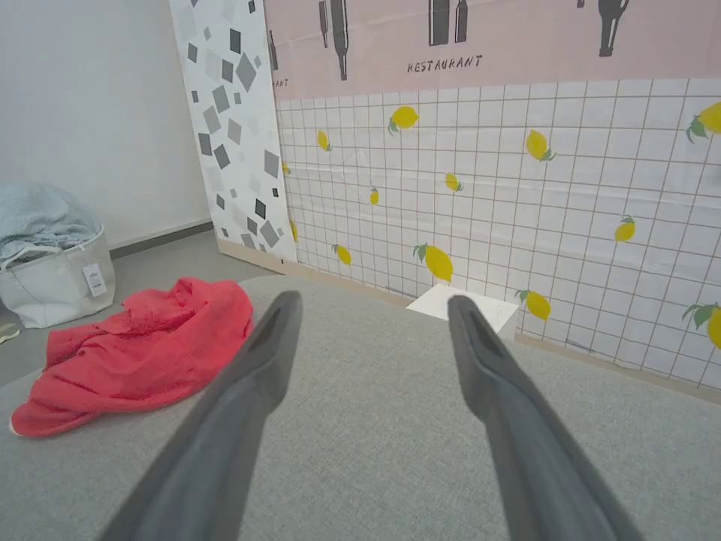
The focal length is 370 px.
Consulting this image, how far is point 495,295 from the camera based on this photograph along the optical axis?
3.028ft

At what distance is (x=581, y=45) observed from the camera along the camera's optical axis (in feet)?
2.12

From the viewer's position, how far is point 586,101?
2.202 feet

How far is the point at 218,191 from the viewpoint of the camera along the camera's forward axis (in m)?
1.58

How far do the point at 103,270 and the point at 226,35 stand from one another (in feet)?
3.09

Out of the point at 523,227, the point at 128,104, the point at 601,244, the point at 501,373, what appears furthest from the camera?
the point at 128,104

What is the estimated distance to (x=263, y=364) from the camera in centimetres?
8.1

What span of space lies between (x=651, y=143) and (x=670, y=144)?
27mm

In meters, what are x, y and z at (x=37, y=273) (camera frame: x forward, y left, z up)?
(1.196, 1.069, -0.009)

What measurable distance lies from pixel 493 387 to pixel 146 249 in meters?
2.18

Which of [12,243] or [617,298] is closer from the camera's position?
[617,298]

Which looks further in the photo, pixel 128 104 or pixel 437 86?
pixel 128 104

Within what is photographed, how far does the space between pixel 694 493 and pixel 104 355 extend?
0.45 meters

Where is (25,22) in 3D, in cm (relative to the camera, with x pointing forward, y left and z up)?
(134.2, 128.6, 95.0)

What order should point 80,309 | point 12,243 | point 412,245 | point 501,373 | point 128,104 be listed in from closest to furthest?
point 501,373
point 412,245
point 12,243
point 80,309
point 128,104

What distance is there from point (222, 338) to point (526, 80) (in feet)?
2.40

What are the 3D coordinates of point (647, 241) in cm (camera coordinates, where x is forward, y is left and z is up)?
(68.2, -53.3, 5.4)

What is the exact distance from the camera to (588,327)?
2.634 ft

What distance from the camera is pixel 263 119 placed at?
1228mm

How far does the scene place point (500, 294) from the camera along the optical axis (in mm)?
913

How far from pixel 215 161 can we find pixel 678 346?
1.56 m

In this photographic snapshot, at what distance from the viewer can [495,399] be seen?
78 mm

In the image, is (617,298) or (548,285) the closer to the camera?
(617,298)
